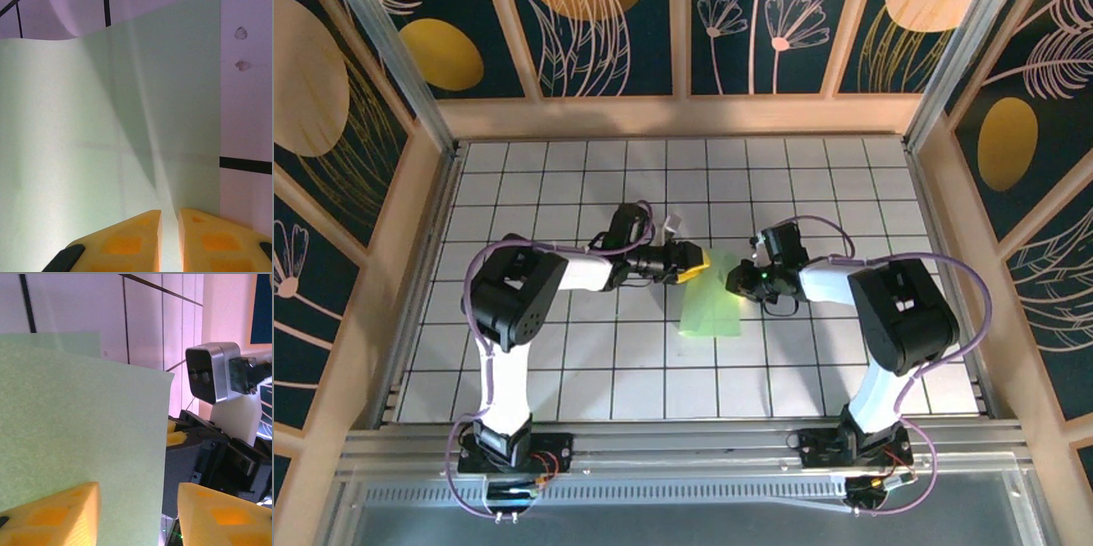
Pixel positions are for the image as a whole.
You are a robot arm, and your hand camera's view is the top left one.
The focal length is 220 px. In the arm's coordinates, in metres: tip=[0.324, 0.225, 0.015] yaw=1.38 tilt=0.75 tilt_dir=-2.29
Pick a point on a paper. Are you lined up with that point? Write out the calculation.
Paper: at (69, 125)
Spot straight below the gripper: (175, 217)
Offset right in the picture ≈ -0.079 m
Offset up in the picture ≈ 0.039 m
Picture right, in the arm's axes = (cos(yaw), sin(yaw)) = (cos(1.38), sin(1.38)) = (0.190, 0.982)
Picture up, in the arm's axes = (-sin(yaw), cos(yaw)) = (-0.982, 0.190)
Move = offset right * picture right + offset up * picture up = -0.079 * (0.190, 0.982) + 0.039 * (-0.982, 0.190) = (-0.053, -0.070) m
Target = tip + move = (0.324, 0.225) + (-0.053, -0.070) = (0.271, 0.155) m
Distance to move = sqrt((-0.053)^2 + (-0.070)^2) = 0.088 m
Lined up (within 0.02 m)? 0.088 >= 0.02, so no
